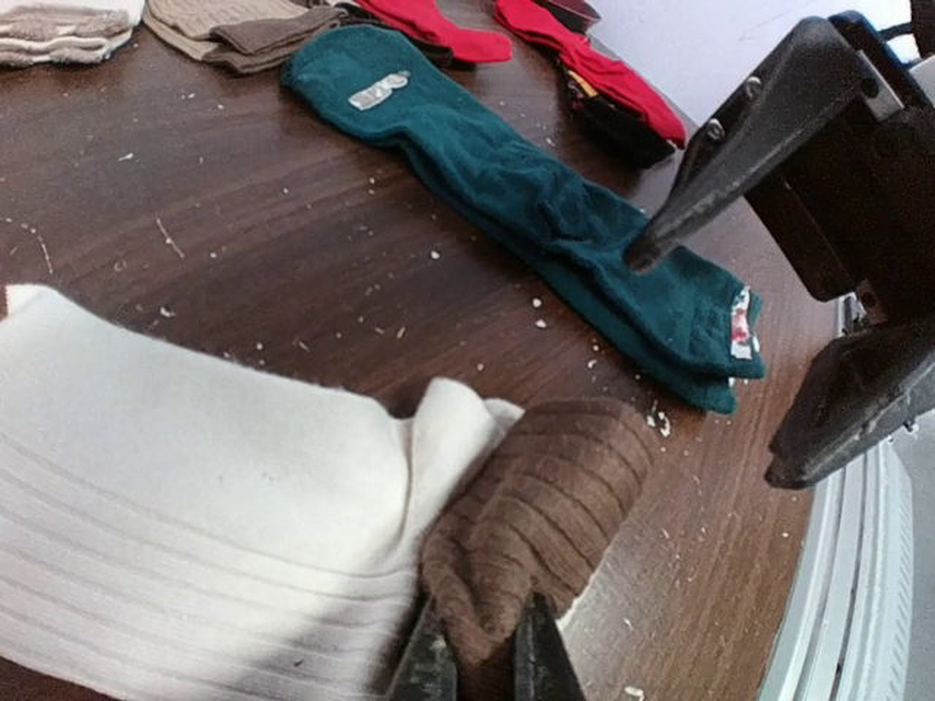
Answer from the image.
If a sheet slid horizontally across the camera's lens and covered the cream sock at (215, 519) before the dark teal sock at (563, 222), which side did it come in from, right or left?
A: right B: left
Answer: B
Suppose a pointer is wrongly resting on the cream sock at (215, 519) instead of the dark teal sock at (563, 222). To fix it, should it slide right or left in the picture?
A: left B: right
Answer: B
Once the picture is rotated 180 degrees, which would have the smaller top-origin y pixel value, the brown sock at (531, 526) or the dark teal sock at (563, 222)?
A: the brown sock B: the dark teal sock
Answer: A
